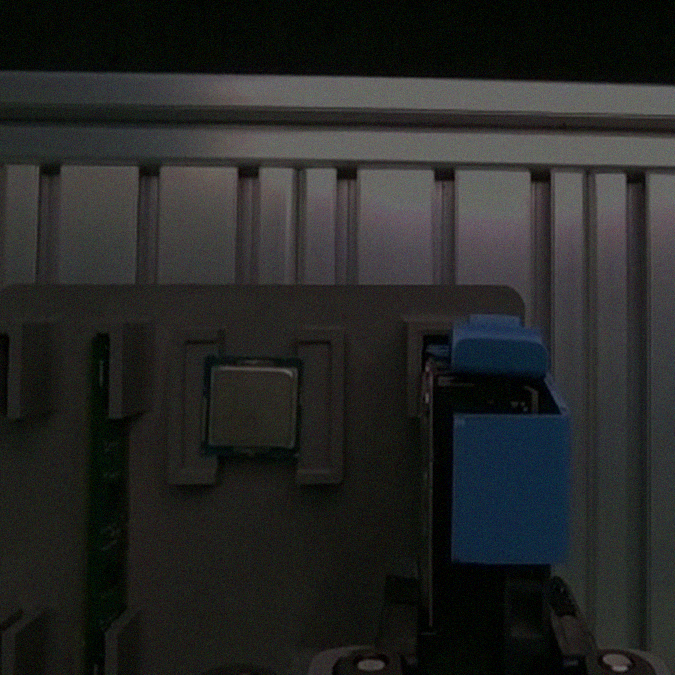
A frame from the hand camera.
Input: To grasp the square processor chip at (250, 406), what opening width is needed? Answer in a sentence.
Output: In reality, the square processor chip at (250, 406) is 3.5cm wide.
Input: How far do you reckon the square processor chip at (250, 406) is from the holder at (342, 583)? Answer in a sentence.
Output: The holder at (342, 583) lies at a distance from the square processor chip at (250, 406) of about 7.9cm.
